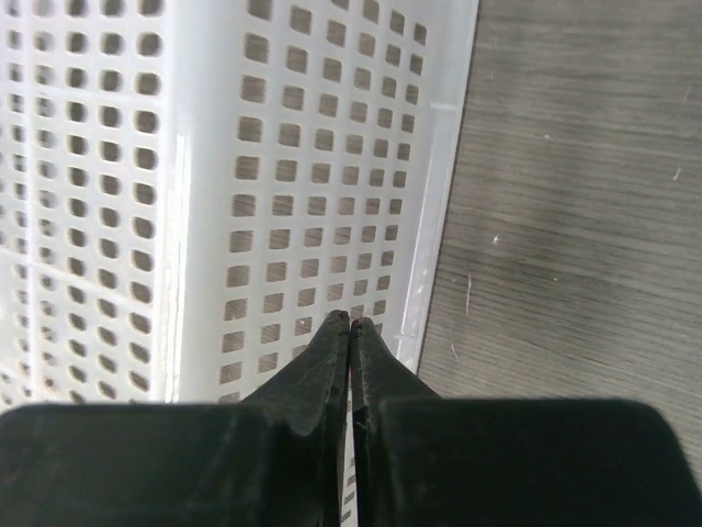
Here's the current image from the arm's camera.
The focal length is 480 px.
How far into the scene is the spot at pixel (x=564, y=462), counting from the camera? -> ~3.1cm
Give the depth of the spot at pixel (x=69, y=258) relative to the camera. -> ~13.5cm
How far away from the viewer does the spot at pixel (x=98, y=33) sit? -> ~11.2cm
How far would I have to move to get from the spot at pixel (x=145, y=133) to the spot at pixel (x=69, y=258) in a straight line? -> ~4.9cm
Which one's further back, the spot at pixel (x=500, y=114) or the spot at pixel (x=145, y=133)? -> the spot at pixel (x=500, y=114)
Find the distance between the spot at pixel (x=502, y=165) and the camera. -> ~17.8cm
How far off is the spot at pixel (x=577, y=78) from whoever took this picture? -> ~16.2cm
